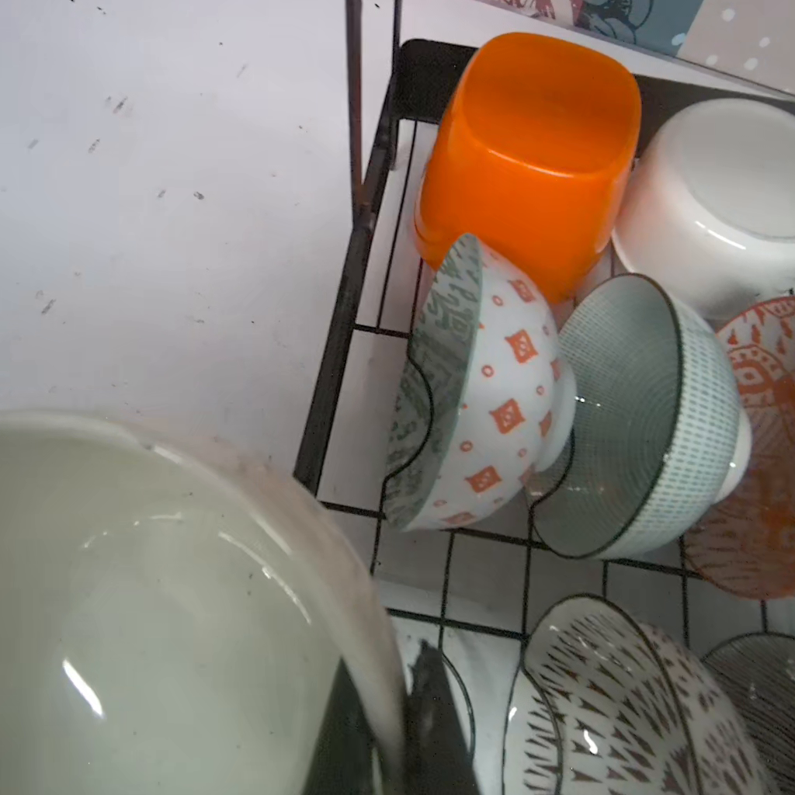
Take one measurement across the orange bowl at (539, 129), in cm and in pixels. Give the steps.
True span ~ 8.6 cm
Edges: (438, 135), (622, 192)
Span in pixels = sqrt((622 - 438)**2 + (192 - 135)**2) = 193 px
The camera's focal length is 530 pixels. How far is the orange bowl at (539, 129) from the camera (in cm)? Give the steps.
Distance from the camera = focal length * true span / span in pixels = 530 * 8.6 / 193 = 23.6 cm
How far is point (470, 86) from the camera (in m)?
0.241
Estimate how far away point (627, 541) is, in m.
0.182
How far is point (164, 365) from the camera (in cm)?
29.4
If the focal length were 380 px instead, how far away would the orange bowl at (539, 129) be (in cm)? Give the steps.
Distance from the camera = focal length * true span / span in pixels = 380 * 8.6 / 193 = 16.9 cm
